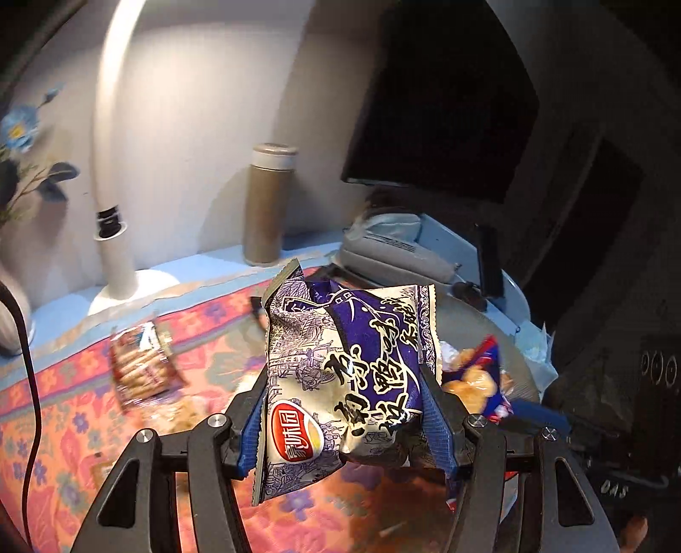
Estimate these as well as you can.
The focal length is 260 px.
1. Can you tell me which is farther away, the surface at <404, 480> or the surface at <224, 101>? Answer in a sentence.
The surface at <224, 101> is the more distant one.
2. Can you tell how much farther the camera is from the surface at <337, 139> than from the surface at <319, 453>? Round it. Tell me briefly.
0.35 metres, approximately.
3. Pick the nearer of the surface at <144, 189> and the surface at <383, 322>. Tell me briefly.
Going with the surface at <383, 322>.
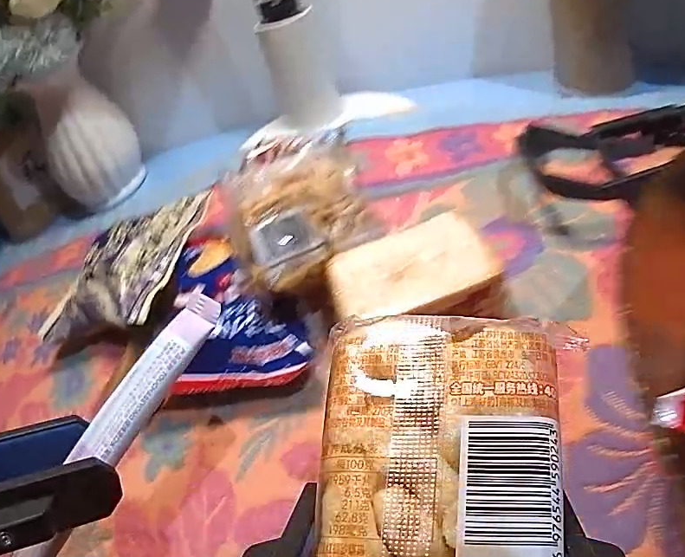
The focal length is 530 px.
4. Can you tell me which is farther away, the surface at <538, 482> or the surface at <148, 244>? Answer in a sentence.
The surface at <148, 244> is the more distant one.
5. Can you tell how much farther the camera is from the surface at <419, 74> than from the surface at <335, 177>? Round it. Tell me briefly.
0.21 metres, approximately.
6. Pick the nearer of the surface at <308, 320> and the surface at <631, 556>. Tell me briefly.
Going with the surface at <631, 556>.
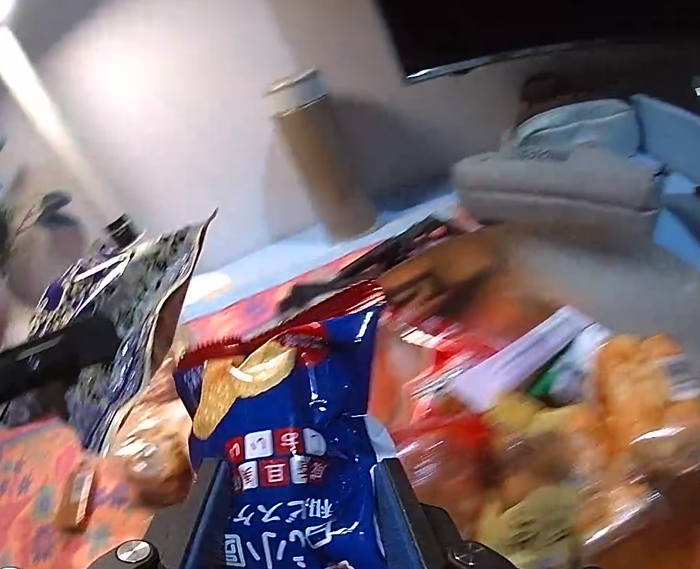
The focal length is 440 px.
7. Can you tell me which is farther away, the surface at <117, 137> or the surface at <65, 326>? Answer in a sentence.
The surface at <117, 137> is the more distant one.
8. Can you tell how much farther the camera is from the surface at <157, 453> than from the surface at <167, 294>? Round it. Tell me briefly.
0.12 metres, approximately.
9. Pick the nearer of the surface at <347, 528> and the surface at <242, 32>. Tell me briefly.
Going with the surface at <347, 528>.
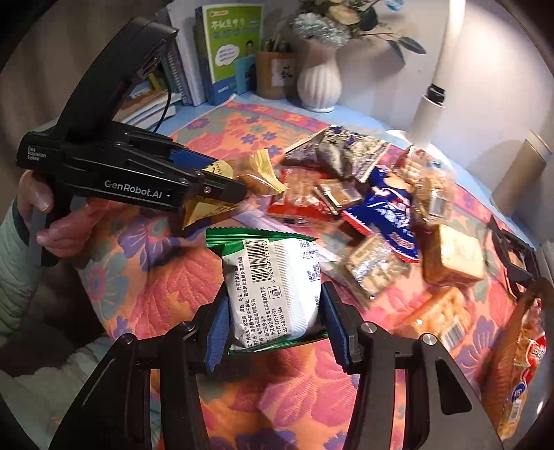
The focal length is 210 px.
10. Can you tell me which is farther away, the surface at <202, 321> or the surface at <360, 56>? Answer in a sentence.
The surface at <360, 56> is the more distant one.
11. Can you tell how much farther the camera is from the surface at <354, 108> than from the surface at <111, 230>? Round it. Tell me briefly.
0.20 metres, approximately.
